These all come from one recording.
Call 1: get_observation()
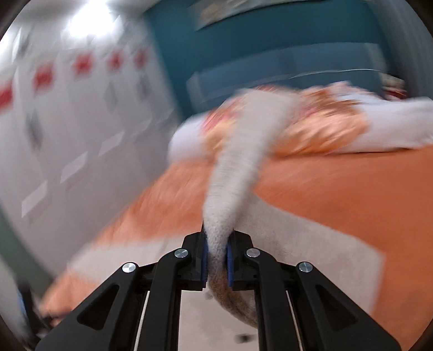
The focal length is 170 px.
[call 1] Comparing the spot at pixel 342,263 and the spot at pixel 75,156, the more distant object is the spot at pixel 75,156.
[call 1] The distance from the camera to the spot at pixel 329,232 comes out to 28 cm.
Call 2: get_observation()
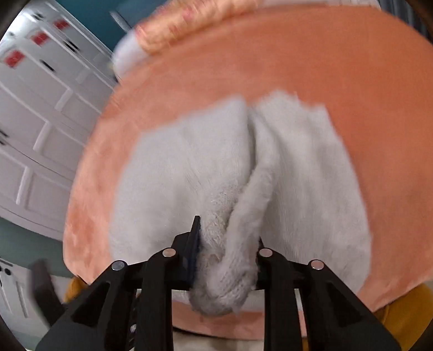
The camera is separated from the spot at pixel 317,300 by 4 cm.
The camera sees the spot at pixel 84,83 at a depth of 108 cm.
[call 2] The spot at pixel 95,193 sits 40 cm from the camera.
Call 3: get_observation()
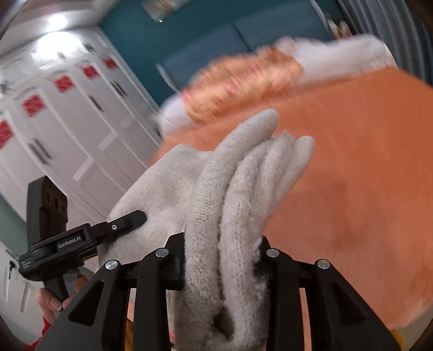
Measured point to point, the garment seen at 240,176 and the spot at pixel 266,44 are 173 cm apart.
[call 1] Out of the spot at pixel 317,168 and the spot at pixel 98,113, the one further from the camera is the spot at pixel 98,113.
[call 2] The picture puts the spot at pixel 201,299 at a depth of 7 cm.
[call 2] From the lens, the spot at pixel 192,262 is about 8 cm away.
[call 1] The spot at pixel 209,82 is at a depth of 148 cm.
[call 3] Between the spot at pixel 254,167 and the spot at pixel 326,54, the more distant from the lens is the spot at pixel 326,54.
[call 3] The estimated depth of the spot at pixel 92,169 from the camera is 113 cm.
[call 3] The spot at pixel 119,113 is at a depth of 150 cm.
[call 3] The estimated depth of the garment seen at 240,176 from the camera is 11 cm.
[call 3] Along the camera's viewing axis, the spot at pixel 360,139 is 35 cm out.
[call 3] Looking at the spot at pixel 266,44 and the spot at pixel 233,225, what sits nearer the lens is the spot at pixel 233,225.
